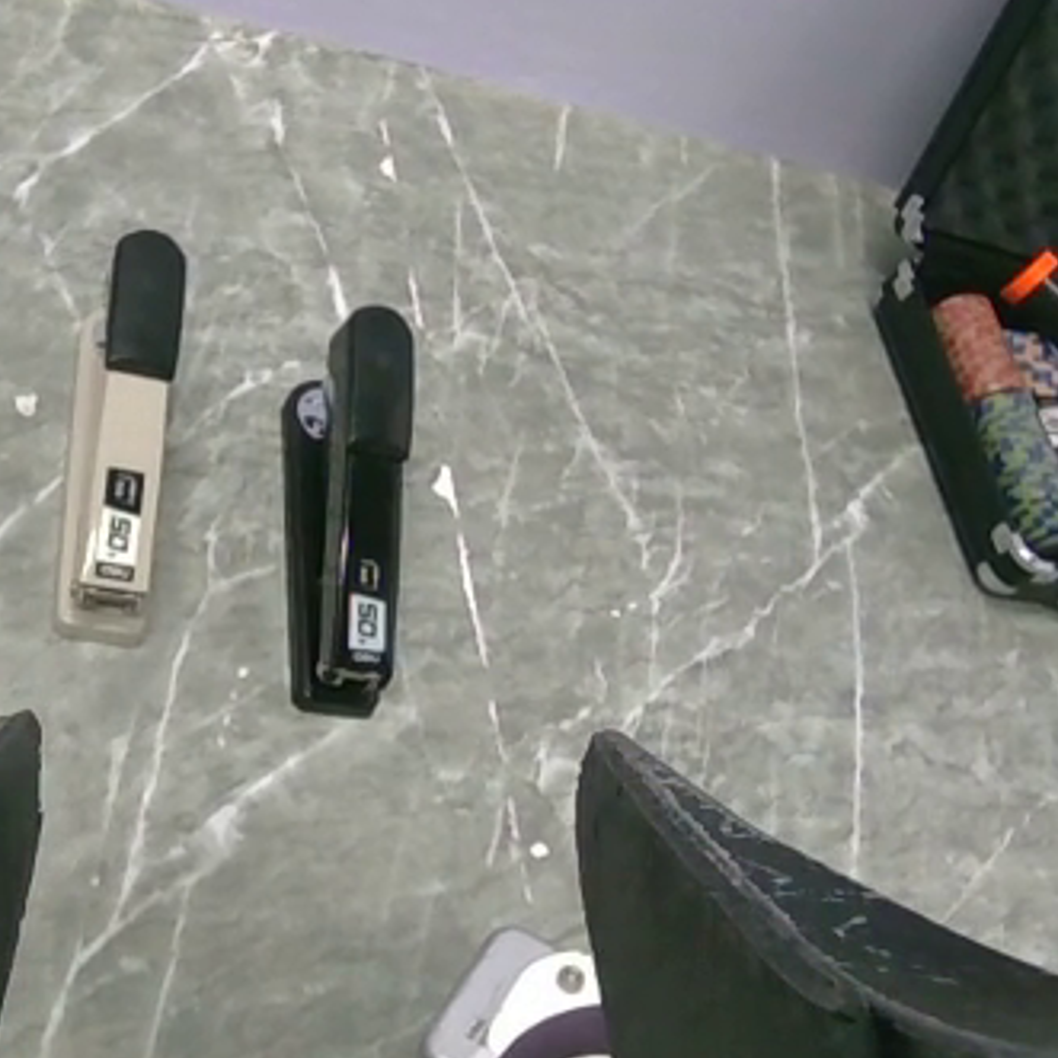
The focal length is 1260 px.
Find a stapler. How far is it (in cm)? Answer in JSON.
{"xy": [123, 365], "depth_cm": 44.2}
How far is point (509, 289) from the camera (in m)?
0.620
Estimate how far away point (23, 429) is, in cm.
47.6
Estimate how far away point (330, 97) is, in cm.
64.4
